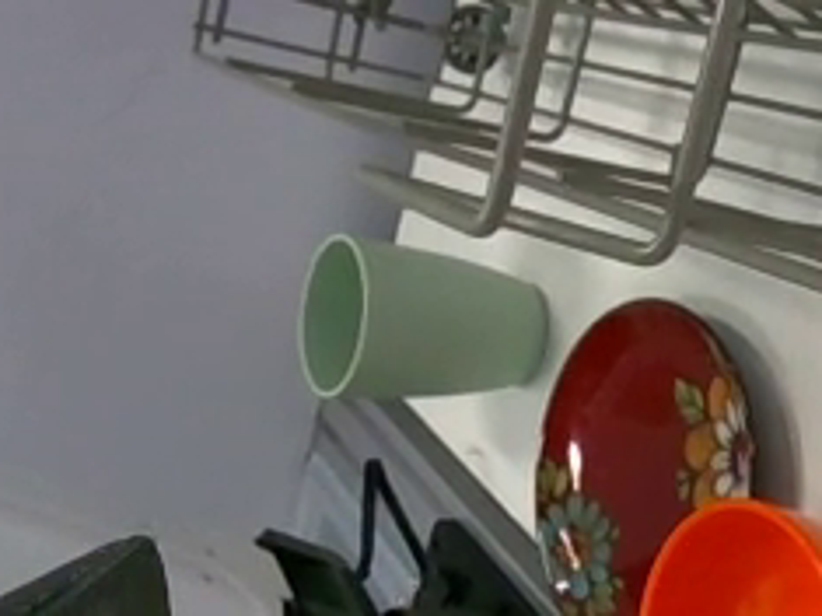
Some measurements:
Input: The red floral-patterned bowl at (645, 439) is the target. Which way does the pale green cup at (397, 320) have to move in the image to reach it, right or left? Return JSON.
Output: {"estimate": "right"}
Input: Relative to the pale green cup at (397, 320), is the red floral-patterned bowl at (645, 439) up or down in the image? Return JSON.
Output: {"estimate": "down"}
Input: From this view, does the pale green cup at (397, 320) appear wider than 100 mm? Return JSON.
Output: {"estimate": false}
